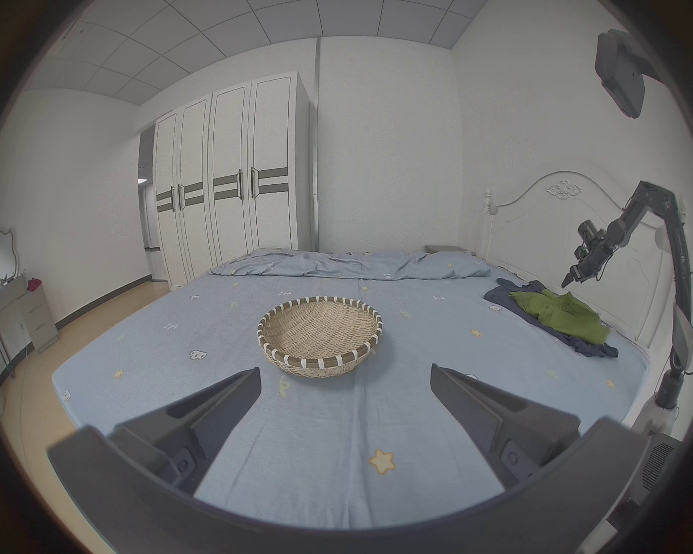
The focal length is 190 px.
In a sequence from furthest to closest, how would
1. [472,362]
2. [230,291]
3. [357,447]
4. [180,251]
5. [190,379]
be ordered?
[180,251] → [230,291] → [472,362] → [190,379] → [357,447]

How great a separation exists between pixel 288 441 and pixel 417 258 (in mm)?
1011

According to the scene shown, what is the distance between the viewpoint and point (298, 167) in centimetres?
133.6

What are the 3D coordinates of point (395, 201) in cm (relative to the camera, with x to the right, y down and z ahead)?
(49.9, -77.0, 178.7)

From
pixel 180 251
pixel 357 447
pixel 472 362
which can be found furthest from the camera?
pixel 180 251

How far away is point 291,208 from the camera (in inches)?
52.83

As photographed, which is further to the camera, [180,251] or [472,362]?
[180,251]

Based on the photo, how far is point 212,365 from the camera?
0.341 m

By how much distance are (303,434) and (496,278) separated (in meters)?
1.158

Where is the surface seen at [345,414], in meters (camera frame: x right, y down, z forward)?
(-0.001, 0.223, 0.262)

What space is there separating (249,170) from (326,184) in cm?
76.0

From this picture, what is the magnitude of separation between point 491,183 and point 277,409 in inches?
74.03

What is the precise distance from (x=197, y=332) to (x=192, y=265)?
152.5 cm

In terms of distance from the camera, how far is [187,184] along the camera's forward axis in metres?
1.250

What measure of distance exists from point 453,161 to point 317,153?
4.675 feet

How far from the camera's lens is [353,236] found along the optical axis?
6.255 feet

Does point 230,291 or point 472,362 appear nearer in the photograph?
point 472,362

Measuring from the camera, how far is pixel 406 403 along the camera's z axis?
0.280 meters

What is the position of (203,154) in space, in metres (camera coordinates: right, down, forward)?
(-1.212, -1.049, 1.170)

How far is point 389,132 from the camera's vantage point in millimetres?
1562

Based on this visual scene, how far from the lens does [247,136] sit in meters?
1.145

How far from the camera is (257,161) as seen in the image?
1.218 meters

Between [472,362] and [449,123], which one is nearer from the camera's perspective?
[472,362]
